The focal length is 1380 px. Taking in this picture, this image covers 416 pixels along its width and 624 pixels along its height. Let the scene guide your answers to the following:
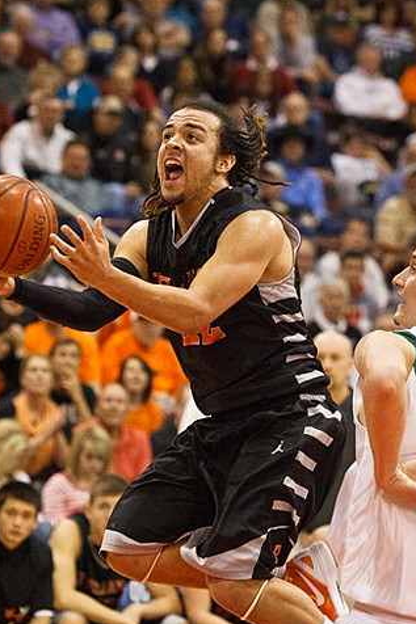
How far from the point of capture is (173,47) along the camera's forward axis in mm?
13807

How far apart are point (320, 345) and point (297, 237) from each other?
7.60 feet

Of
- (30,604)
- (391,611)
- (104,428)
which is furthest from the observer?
(104,428)

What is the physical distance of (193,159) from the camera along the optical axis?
4728 mm

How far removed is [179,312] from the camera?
4235 millimetres

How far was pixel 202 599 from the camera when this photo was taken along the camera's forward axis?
276 inches

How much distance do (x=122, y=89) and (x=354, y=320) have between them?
3353mm

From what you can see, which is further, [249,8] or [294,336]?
[249,8]

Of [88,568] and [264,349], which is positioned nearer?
[264,349]

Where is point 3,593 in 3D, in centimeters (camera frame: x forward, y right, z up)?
(671, -100, -137)

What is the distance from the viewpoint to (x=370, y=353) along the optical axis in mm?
3668

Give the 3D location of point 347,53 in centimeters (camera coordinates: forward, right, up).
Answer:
(1564, 157, 293)

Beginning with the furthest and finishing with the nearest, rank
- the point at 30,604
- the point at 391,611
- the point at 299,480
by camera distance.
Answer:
the point at 30,604, the point at 299,480, the point at 391,611

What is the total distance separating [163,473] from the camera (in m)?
4.73

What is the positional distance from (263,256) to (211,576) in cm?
105

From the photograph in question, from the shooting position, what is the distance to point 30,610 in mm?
6710

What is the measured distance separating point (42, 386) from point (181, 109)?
3.89m

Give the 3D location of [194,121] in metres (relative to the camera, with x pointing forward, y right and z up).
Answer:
(4.78, -0.05, 0.66)

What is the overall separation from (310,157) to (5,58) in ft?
9.87

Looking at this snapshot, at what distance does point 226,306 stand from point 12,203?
2.55 feet

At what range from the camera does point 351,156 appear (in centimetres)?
1368

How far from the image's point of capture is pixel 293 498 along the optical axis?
445 cm

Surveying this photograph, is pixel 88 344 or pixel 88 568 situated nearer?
pixel 88 568
